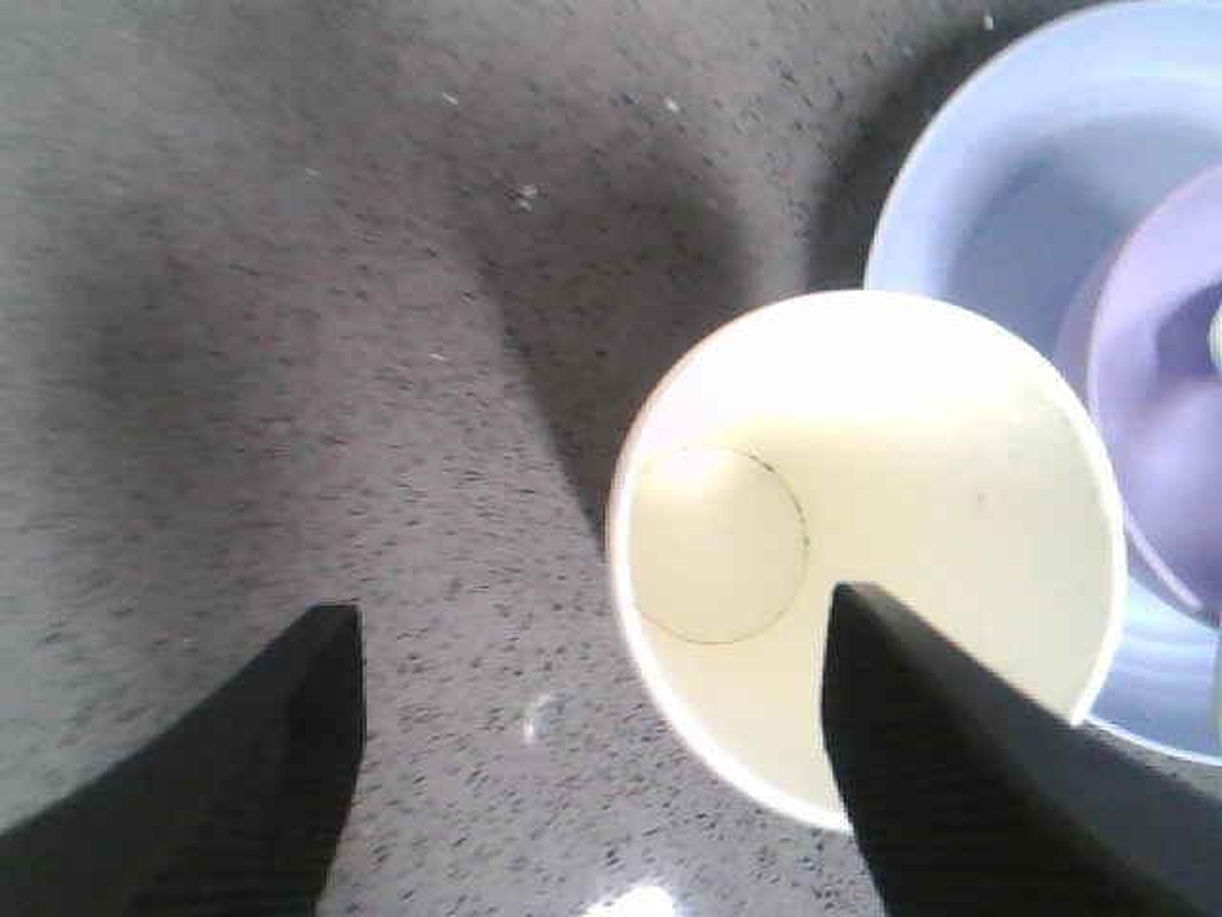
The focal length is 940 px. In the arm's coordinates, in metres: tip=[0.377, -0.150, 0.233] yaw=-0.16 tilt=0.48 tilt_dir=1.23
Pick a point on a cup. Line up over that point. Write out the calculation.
Cup: pixel (854, 434)
Where the gripper would land: (529, 564)
Offset right in the image ≈ 0.069 m
Offset up in the image ≈ 0.034 m
Image right, in the arm's axes = (cos(yaw), sin(yaw)) = (cos(-0.16), sin(-0.16)) = (0.987, -0.159)
Image up, in the arm's axes = (-sin(yaw), cos(yaw)) = (0.159, 0.987)
Move = offset right · image right + offset up · image up = 0.069 · (0.987, -0.159) + 0.034 · (0.159, 0.987) = (0.074, 0.023) m
New position = tip + move = (0.377, -0.150) + (0.074, 0.023) = (0.451, -0.127) m
Distance to move = √(0.074² + 0.023²) = 0.077 m
Lined up to begin with (within 0.02 m)? 0.077 ≥ 0.02, so no
